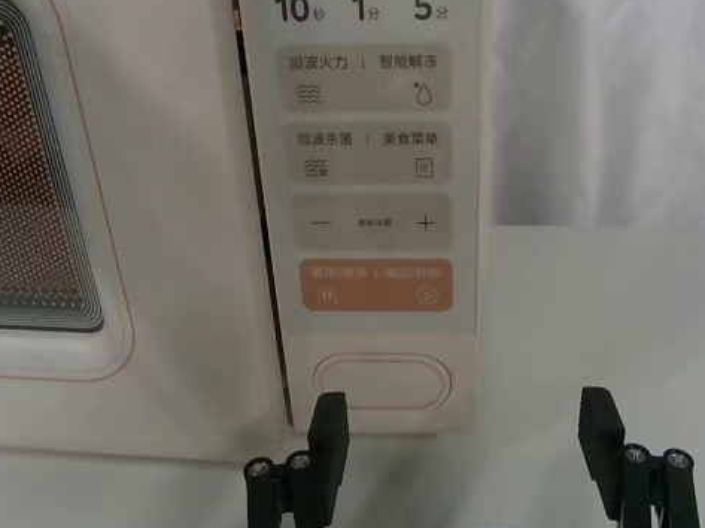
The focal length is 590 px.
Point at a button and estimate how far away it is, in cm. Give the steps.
Position in the image: (385, 381)
Edges: (313, 381), (450, 381)
Size in pixels = 450 - 313 = 137 px
Real size ≈ 5.8 cm
Distance = focal length × real size / size in pixels = 590 × 5.8 / 137 = 25.0 cm
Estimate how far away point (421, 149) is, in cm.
20.6
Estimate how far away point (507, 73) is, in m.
0.535
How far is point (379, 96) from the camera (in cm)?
19.9
